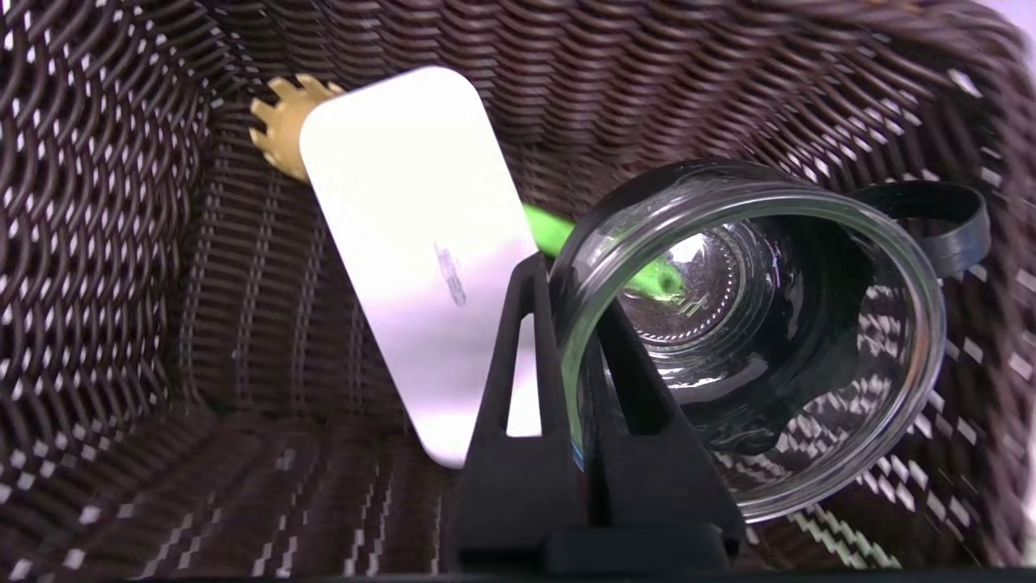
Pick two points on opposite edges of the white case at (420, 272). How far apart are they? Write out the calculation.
Actual size ~ 6.1 cm
Endpoints: (358, 298), (530, 229)
Size in the image = sqrt((530 - 358)**2 + (298 - 229)**2) = 185 px
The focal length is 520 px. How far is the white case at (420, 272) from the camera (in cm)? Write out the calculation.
Distance from the camera = focal length * actual size / size in the image = 520 * 6.1 / 185 = 17.1 cm
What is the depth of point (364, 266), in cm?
16.7
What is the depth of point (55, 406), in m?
0.151
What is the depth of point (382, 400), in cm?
20.3
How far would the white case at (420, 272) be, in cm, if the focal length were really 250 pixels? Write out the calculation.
Distance from the camera = focal length * actual size / size in the image = 250 * 6.1 / 185 = 8.2 cm
